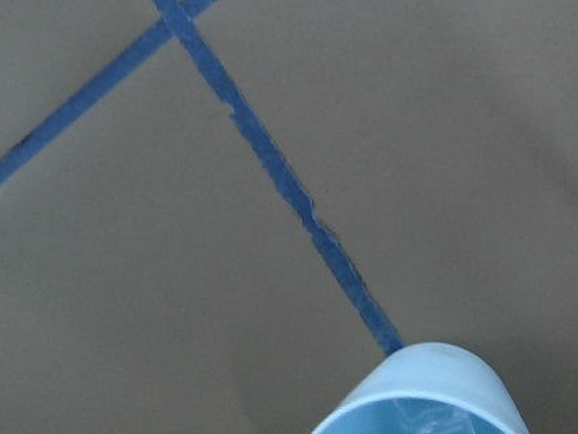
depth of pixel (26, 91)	29.4 centimeters.
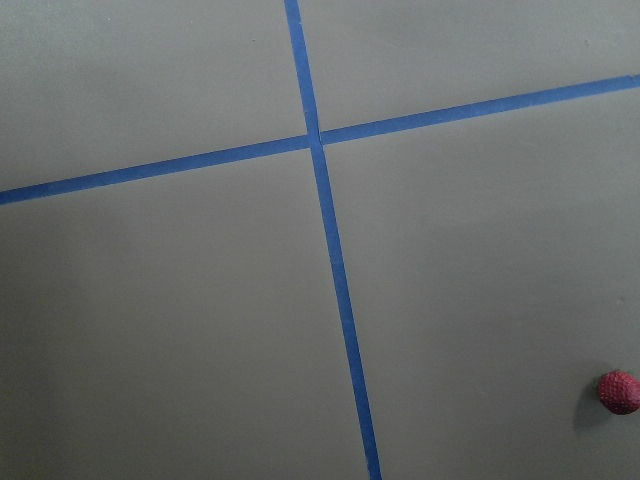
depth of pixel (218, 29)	33.8 centimeters.
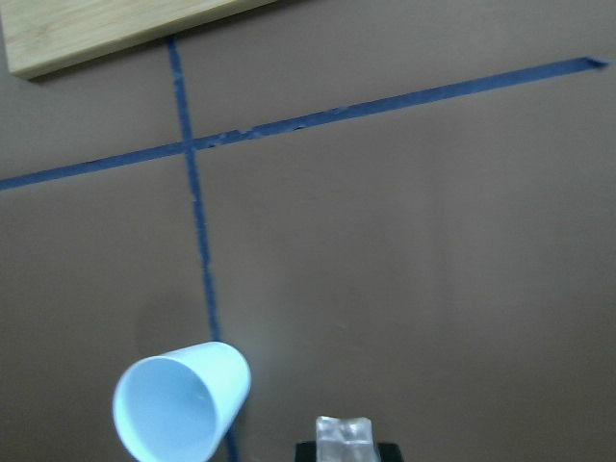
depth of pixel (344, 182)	34.6 centimeters.
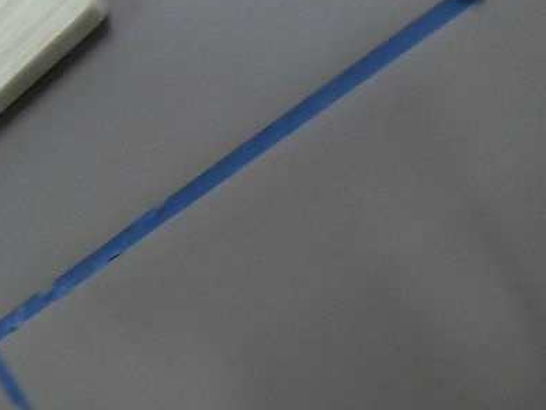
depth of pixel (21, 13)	33.8 centimeters.
